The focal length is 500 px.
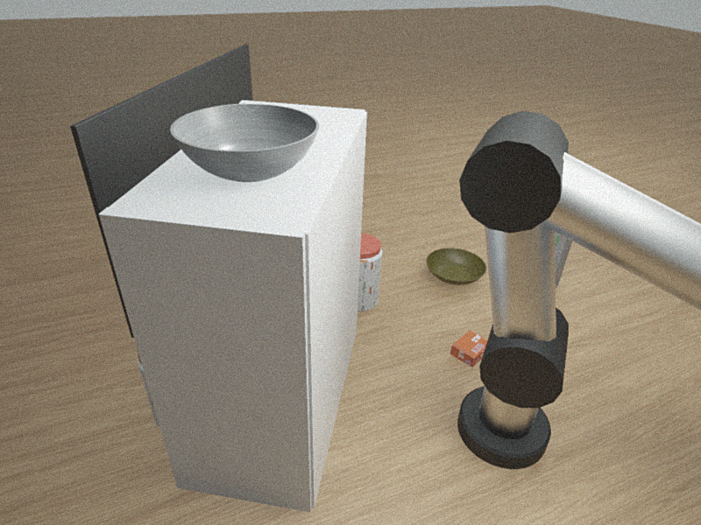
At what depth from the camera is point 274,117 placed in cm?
58.9

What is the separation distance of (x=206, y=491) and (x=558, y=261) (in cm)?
79.2

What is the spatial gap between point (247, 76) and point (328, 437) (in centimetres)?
76.8

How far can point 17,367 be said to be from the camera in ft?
2.90

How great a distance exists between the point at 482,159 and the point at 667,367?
679 mm

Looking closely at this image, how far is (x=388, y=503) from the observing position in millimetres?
692

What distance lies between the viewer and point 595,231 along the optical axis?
53.9 cm

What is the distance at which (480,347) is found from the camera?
924 millimetres

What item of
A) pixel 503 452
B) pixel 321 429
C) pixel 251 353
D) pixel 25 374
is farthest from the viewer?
pixel 25 374

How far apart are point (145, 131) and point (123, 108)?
0.06 meters

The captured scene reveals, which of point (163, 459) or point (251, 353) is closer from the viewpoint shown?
point (251, 353)

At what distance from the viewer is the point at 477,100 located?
2404mm

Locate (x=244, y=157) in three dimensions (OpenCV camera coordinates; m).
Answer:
(-0.101, -0.099, 0.469)

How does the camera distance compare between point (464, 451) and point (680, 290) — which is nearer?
point (680, 290)

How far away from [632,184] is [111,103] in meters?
2.10

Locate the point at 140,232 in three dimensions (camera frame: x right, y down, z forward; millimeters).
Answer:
(-195, -28, 462)

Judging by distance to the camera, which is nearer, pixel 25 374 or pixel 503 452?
pixel 503 452

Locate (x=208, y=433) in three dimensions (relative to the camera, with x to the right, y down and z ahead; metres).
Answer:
(-0.176, 0.213, 0.618)

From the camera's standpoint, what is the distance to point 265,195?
0.50 m

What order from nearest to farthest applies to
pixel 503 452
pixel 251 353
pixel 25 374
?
pixel 251 353
pixel 503 452
pixel 25 374

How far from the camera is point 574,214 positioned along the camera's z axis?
537 mm

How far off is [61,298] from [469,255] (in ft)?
2.98

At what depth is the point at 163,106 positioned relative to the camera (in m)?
0.78
